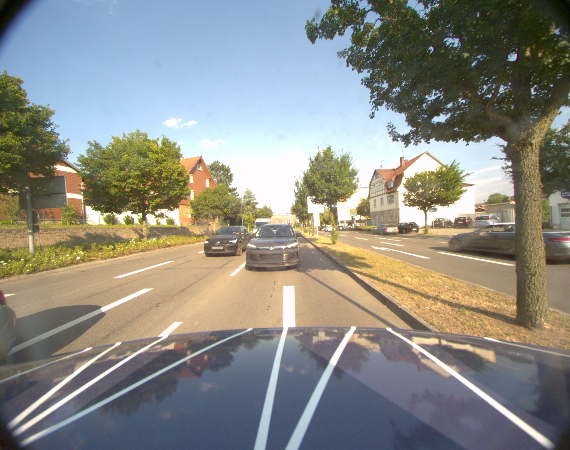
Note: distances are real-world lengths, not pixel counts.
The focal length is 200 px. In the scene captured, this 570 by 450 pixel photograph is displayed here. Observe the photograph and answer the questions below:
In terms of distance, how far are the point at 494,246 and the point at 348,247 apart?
256 inches

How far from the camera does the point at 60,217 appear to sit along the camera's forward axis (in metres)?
18.9

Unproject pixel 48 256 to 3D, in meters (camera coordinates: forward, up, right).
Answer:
(8.90, -1.32, -10.56)

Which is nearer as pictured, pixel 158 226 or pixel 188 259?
pixel 188 259

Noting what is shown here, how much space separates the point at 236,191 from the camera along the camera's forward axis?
44.3 metres

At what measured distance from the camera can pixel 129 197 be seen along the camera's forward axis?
14949 millimetres

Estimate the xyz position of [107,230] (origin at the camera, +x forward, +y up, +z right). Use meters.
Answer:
(19.44, -0.30, -17.34)

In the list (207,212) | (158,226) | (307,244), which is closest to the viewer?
(307,244)

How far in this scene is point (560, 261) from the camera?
599cm

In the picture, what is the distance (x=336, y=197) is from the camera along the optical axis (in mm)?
11991

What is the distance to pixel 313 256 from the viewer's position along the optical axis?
1040cm

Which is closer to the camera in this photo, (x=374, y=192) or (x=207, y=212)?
(x=207, y=212)

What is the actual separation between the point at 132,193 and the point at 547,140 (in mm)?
17985

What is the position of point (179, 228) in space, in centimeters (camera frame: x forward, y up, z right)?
(2787, -20, -1480)

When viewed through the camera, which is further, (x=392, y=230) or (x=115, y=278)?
(x=392, y=230)

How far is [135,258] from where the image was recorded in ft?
37.4

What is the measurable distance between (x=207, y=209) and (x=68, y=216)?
12.1 metres

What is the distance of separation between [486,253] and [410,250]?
3592 millimetres

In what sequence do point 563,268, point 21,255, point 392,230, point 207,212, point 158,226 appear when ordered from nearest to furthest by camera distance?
1. point 563,268
2. point 21,255
3. point 392,230
4. point 207,212
5. point 158,226

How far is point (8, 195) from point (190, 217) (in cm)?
2573

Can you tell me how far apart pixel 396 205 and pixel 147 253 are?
34553mm

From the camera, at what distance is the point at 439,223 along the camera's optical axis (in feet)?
93.1

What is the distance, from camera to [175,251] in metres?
14.7
